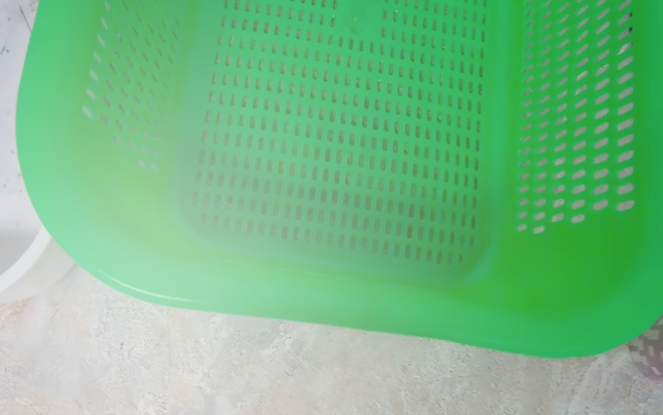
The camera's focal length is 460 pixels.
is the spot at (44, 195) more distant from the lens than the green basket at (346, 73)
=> No
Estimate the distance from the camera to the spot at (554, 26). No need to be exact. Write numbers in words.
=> Twenty-eight centimetres
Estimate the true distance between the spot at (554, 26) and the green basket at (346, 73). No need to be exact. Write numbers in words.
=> Twelve centimetres
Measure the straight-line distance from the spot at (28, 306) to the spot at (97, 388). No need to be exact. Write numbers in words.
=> Six centimetres
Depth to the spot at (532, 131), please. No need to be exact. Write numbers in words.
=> Twenty-eight centimetres
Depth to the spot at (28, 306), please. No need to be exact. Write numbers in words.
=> Twenty-three centimetres
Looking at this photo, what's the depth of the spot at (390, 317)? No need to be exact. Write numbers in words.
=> Seventeen centimetres
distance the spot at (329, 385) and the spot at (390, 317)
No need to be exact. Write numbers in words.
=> Ten centimetres
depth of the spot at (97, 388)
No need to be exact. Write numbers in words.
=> Twenty-three centimetres
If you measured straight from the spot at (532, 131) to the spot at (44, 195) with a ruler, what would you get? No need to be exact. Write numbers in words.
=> Twenty-five centimetres
